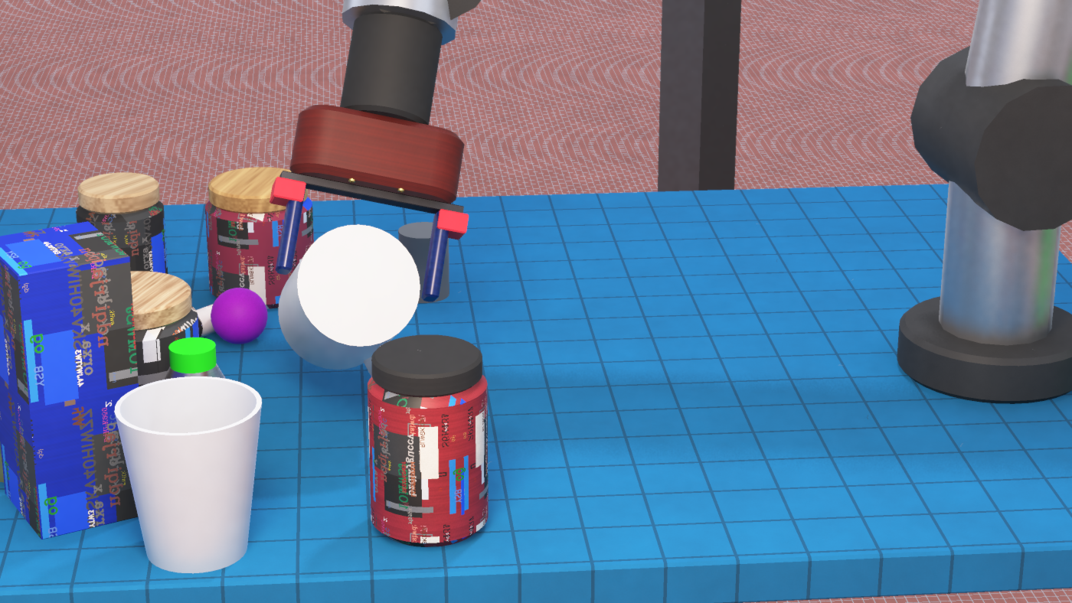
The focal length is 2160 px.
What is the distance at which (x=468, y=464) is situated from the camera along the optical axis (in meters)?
1.319

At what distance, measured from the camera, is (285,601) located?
129.9 cm

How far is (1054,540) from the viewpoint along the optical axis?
1.345 meters

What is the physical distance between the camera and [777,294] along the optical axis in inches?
68.64

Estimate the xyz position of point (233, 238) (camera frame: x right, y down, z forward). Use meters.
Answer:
(-0.235, -0.049, 1.686)

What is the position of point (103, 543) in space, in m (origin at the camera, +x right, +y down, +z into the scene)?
(-0.267, 0.150, 1.338)

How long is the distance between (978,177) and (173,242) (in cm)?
72.3

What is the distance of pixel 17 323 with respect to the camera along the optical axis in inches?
51.07

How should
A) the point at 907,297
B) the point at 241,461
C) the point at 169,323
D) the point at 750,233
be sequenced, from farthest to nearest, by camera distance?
the point at 750,233, the point at 907,297, the point at 169,323, the point at 241,461

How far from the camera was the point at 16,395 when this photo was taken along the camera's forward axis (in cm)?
133.1

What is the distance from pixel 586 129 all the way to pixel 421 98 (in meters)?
2.843

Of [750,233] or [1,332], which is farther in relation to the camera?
[750,233]

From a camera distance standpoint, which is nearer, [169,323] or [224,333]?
[169,323]

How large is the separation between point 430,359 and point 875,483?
0.317 metres

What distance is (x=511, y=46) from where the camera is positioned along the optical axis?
16.158ft

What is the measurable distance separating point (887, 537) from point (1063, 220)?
0.975ft

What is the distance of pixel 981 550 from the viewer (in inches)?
52.50
